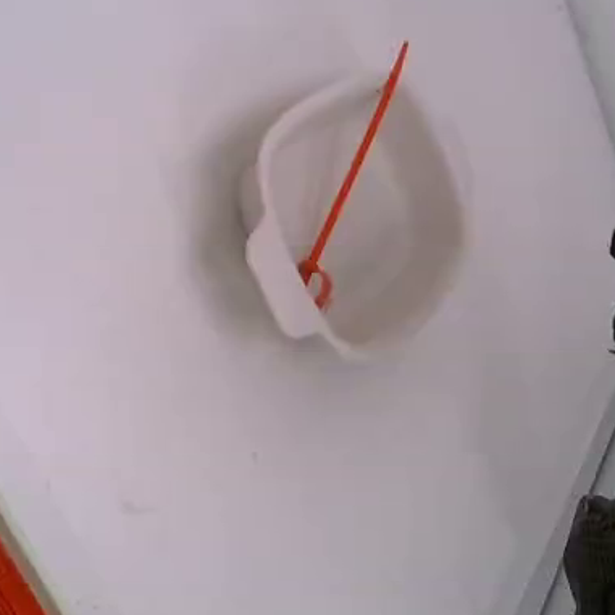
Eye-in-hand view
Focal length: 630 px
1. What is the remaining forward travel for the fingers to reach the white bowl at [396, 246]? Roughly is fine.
Roughly 34 cm.
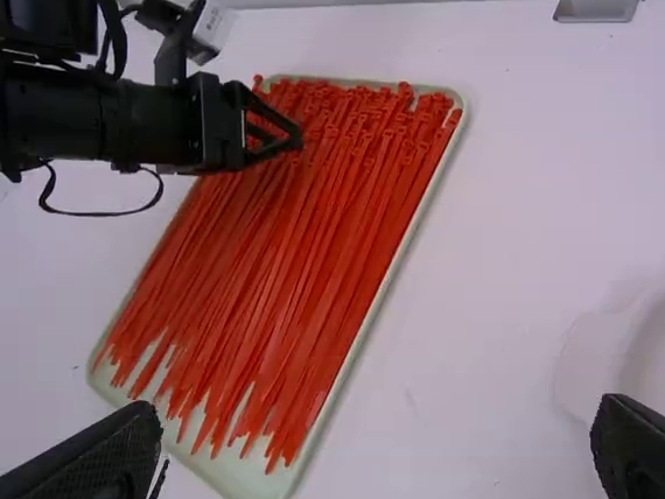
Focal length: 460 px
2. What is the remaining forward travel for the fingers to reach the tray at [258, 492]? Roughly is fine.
Roughly 15 cm.
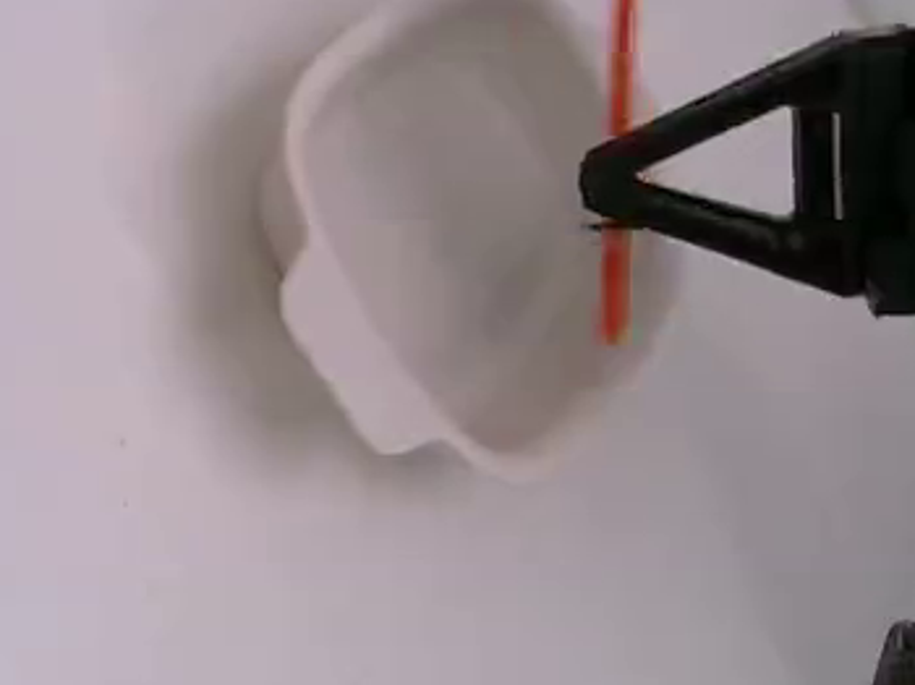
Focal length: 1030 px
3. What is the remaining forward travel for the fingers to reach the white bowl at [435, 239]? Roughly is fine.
Roughly 27 cm.
